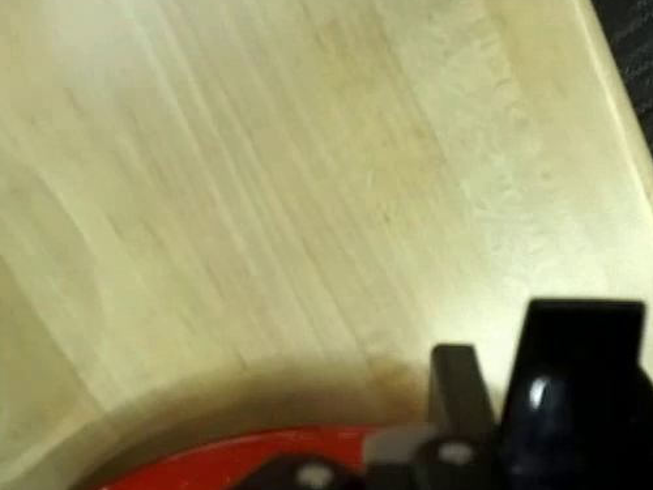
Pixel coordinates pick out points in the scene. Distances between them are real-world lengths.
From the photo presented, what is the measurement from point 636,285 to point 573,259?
0.021m

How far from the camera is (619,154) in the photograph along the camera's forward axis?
10.81 inches

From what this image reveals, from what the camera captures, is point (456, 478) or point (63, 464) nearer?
point (456, 478)

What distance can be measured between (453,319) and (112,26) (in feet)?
0.425

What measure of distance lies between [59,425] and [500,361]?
14.3 centimetres

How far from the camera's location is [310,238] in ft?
0.938

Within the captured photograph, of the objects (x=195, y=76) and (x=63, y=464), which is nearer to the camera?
(x=195, y=76)

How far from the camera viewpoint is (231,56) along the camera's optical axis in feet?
0.888

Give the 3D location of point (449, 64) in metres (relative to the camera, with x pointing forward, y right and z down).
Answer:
(0.269, 0.034, -0.050)

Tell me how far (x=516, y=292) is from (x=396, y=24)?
8.7 centimetres

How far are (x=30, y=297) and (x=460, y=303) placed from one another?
0.429 ft

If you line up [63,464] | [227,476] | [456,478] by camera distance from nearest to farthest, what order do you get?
1. [456,478]
2. [227,476]
3. [63,464]

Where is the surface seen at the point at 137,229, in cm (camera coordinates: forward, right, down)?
(28.8, -5.6, -0.4)

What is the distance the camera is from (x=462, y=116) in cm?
27.3

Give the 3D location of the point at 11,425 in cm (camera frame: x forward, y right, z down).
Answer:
(30.9, -10.1, 5.8)

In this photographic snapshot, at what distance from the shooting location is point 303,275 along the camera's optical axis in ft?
0.950

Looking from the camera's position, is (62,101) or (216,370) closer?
(62,101)

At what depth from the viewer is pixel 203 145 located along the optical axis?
27.9 centimetres

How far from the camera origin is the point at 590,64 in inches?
10.53

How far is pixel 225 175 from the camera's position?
0.281 meters

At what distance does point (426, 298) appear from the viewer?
290 mm

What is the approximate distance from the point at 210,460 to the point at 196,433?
2.6 cm

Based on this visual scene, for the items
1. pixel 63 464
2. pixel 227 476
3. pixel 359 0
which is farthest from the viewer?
pixel 63 464
